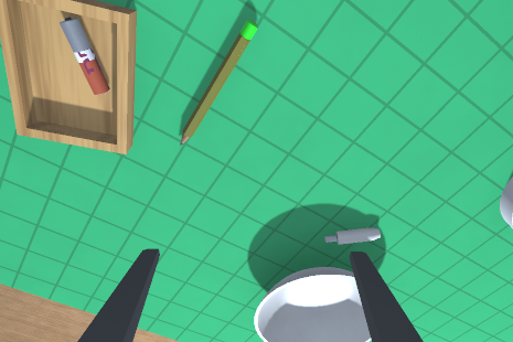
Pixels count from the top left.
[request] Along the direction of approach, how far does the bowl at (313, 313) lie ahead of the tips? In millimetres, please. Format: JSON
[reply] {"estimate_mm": 106}
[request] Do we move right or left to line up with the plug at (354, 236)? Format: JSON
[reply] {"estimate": "right"}
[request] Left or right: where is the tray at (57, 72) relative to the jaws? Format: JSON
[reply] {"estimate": "left"}
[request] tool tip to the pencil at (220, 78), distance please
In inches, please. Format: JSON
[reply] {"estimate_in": 5}
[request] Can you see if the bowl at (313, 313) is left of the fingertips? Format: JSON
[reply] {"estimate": false}
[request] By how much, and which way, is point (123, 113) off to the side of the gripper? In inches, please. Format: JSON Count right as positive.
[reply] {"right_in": -3}
